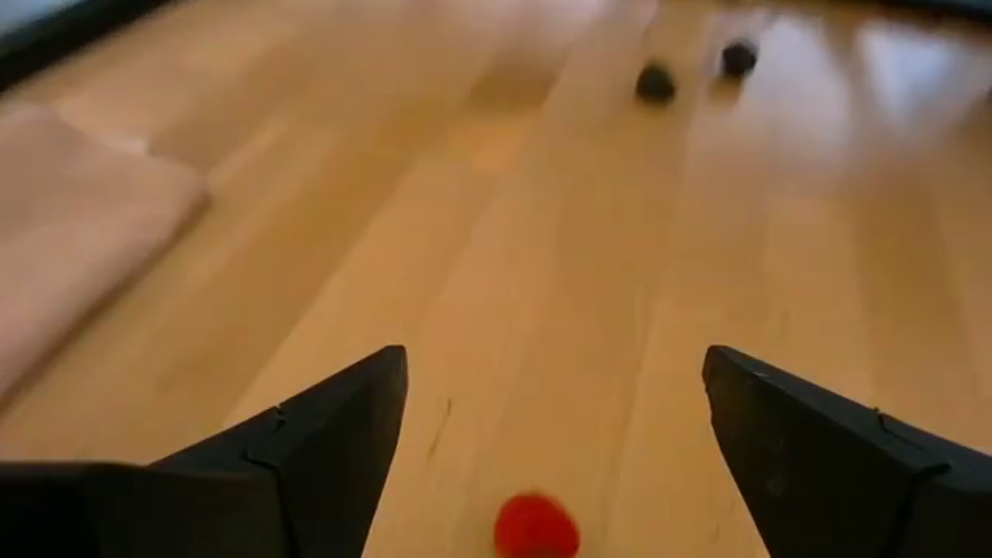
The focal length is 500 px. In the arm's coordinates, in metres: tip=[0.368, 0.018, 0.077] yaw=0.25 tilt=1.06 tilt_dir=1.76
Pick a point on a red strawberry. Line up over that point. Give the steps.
Red strawberry: at (535, 526)
Spot straight below the gripper: (504, 500)
Offset right in the picture ~ 0.010 m
Offset up in the picture ~ -0.008 m
Picture right, in the arm's axes = (cos(yaw), sin(yaw)) = (cos(0.25), sin(0.25)) = (0.969, 0.247)
Picture up, in the arm's axes = (-sin(yaw), cos(yaw)) = (-0.247, 0.969)
Move = offset right * picture right + offset up * picture up = 0.010 * (0.969, 0.247) + (-0.008) * (-0.247, 0.969) = (0.012, -0.005) m
Goal = tip + move = (0.368, 0.018) + (0.012, -0.005) = (0.380, 0.013) m
Distance to move = sqrt(0.012**2 + (-0.005)**2) = 0.013 m
Lined up already (within 0.02 m)? 0.013 < 0.02, so yes
